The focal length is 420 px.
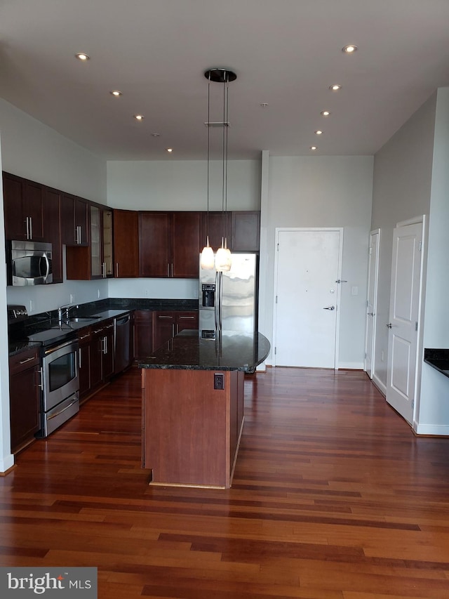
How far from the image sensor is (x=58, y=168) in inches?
202

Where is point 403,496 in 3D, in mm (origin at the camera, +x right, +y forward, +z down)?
(1260, 2918, 1385)

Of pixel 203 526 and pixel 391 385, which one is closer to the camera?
pixel 203 526

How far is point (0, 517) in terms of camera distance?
8.54ft

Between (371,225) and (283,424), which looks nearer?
(283,424)

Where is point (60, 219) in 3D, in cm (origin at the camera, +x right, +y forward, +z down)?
(-181, 460, -89)

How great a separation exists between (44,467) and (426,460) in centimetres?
311

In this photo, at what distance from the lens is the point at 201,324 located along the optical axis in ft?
19.9

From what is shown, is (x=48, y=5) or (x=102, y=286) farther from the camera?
(x=102, y=286)

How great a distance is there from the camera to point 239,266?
19.1 ft

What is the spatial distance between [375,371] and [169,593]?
171 inches

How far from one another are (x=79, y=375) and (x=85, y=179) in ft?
9.56

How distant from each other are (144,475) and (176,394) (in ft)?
2.45

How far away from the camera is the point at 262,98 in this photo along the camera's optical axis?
3922mm

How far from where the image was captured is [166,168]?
21.5 feet

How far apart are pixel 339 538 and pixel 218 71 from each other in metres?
3.46

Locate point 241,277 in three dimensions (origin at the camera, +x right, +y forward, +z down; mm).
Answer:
(241, 5828, -305)

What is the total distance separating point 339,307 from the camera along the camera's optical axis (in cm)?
627

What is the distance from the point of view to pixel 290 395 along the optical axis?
511 centimetres

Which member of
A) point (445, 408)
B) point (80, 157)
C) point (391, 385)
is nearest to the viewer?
point (445, 408)

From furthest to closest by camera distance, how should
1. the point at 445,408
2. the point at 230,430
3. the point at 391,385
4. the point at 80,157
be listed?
1. the point at 80,157
2. the point at 391,385
3. the point at 445,408
4. the point at 230,430

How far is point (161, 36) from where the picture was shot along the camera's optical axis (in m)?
2.87

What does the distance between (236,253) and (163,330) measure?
1.60 m
